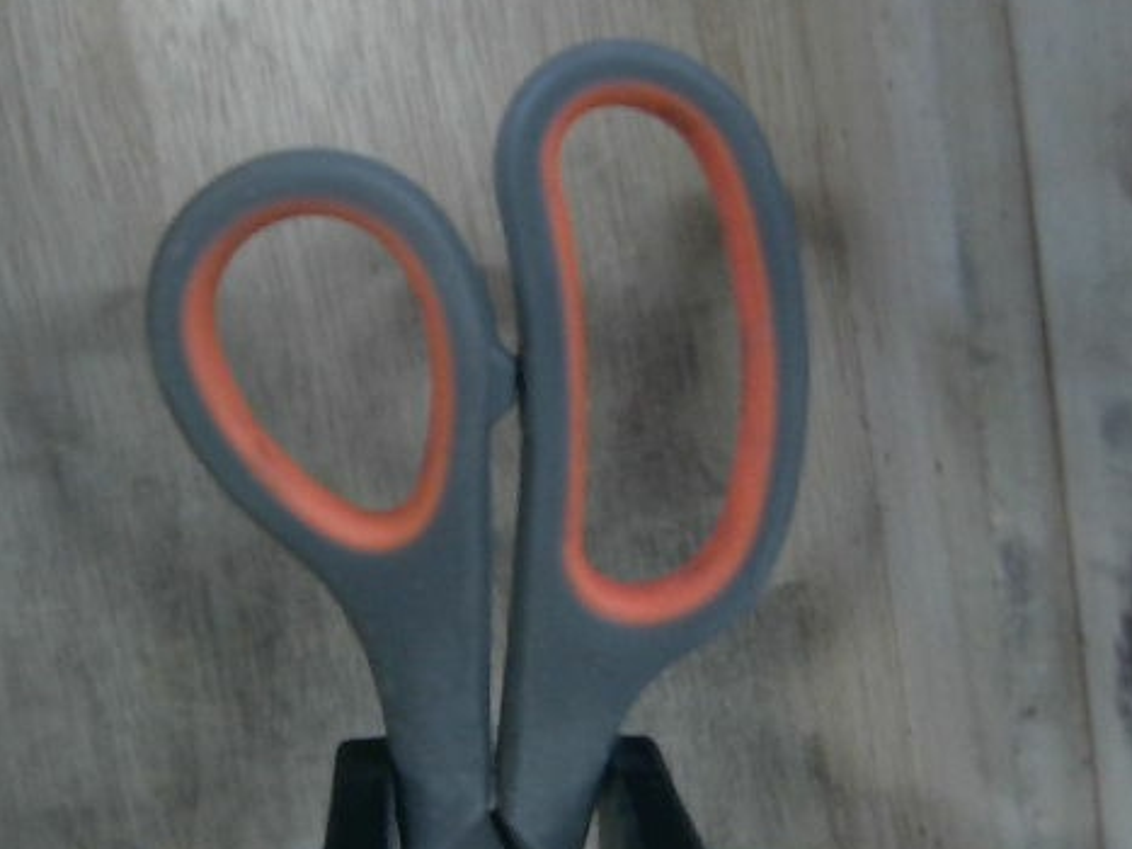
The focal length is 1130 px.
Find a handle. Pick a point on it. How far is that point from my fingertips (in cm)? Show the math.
Where the fingertips would meet: pixel (496, 805), depth ~ 16.0 cm
Handle: pixel (592, 636), depth ~ 13.9 cm
Ahead = object depth - fingertip depth = 13.9 - 16.0 = -2.1 cm
Right of the fingertips ~ 1.0 cm
Down from the fingertips ~ -2.8 cm
Straight-line distance = sqrt(ahead**2 + right**2 + down**2) = sqrt((-2.1)**2 + 1.0**2 + (-2.8)**2) = 3.6 cm
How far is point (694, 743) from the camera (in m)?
0.185
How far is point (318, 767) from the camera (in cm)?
18.6
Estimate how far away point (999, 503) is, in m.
0.144
